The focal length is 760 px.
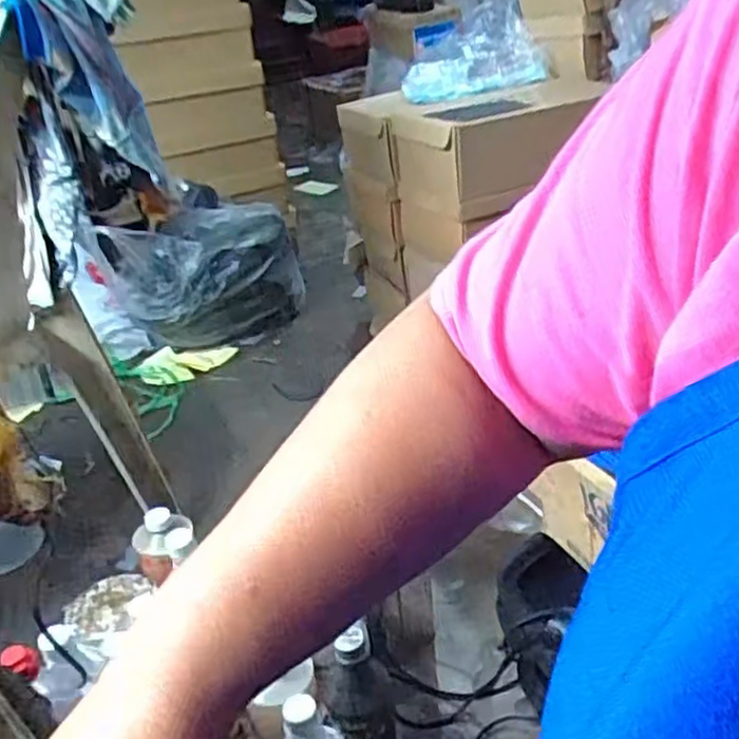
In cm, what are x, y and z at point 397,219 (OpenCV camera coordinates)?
(4.2, -22.2, 113.3)

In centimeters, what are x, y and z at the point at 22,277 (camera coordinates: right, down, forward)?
(-38.6, -10.3, 86.2)

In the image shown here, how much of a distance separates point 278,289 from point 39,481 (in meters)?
1.208

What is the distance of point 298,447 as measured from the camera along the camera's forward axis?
1.006ft

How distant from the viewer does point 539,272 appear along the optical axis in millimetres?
266

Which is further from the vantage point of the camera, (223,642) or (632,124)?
(223,642)

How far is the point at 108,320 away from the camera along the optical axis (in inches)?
60.73

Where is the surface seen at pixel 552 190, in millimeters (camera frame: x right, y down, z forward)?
(66, -64, 275)

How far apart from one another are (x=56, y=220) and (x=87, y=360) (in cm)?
17.6

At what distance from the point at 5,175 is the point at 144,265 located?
685 mm

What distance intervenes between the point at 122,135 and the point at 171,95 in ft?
3.123

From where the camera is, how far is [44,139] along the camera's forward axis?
2.734 feet

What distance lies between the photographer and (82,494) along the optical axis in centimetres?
125.3

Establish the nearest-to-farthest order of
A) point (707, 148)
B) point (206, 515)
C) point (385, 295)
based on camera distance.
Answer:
point (707, 148) → point (206, 515) → point (385, 295)

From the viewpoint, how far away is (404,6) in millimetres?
2104

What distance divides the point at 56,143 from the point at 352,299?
925 mm

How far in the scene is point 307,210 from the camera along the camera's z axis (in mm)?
2322

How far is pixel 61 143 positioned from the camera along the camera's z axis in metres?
0.836

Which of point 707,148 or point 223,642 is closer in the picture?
point 707,148

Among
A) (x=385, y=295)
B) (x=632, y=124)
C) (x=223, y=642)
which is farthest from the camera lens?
(x=385, y=295)

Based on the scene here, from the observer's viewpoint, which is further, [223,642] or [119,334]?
[119,334]

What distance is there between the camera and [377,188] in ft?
4.144

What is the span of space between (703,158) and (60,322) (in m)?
0.858
